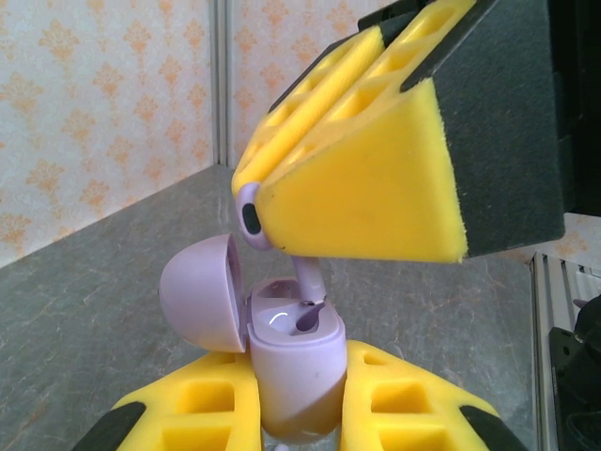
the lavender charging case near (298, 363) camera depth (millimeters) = 67
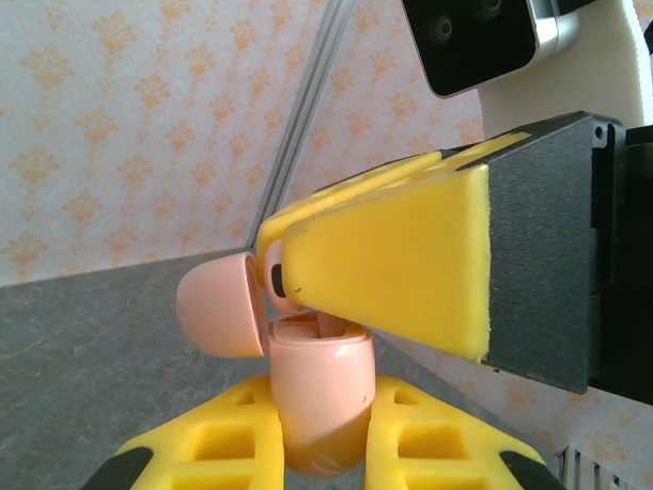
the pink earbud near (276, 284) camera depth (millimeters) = 83
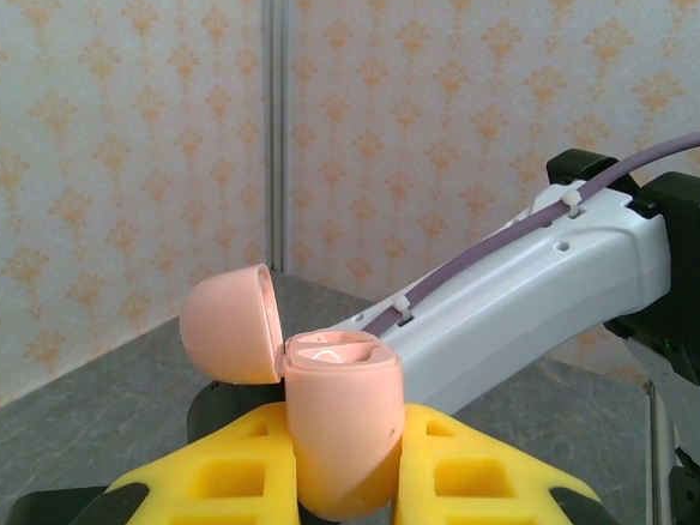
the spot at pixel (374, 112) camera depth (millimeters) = 831
